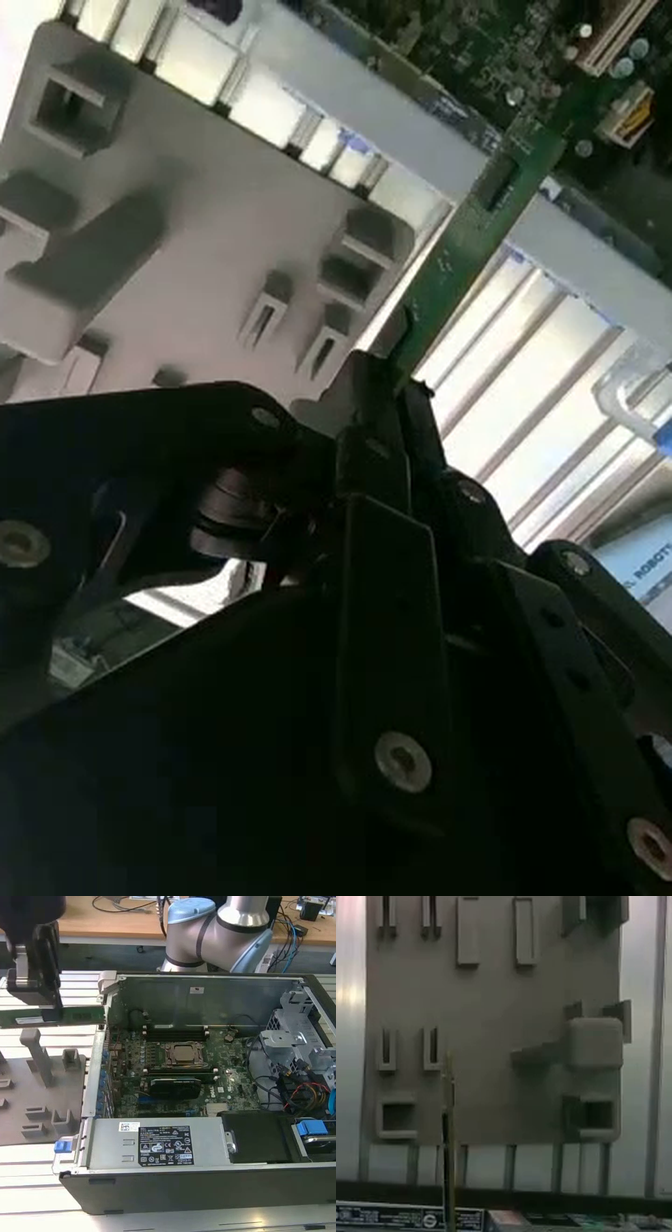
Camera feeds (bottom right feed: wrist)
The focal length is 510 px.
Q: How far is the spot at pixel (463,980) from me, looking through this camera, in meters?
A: About 0.41 meters
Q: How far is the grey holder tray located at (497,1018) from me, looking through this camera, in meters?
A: About 0.41 meters
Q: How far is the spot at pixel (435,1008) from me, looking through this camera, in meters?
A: About 0.40 meters
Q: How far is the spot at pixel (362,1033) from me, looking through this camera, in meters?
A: About 0.40 meters
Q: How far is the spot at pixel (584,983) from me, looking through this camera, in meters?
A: About 0.43 meters
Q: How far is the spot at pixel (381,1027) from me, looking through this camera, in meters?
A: About 0.37 meters
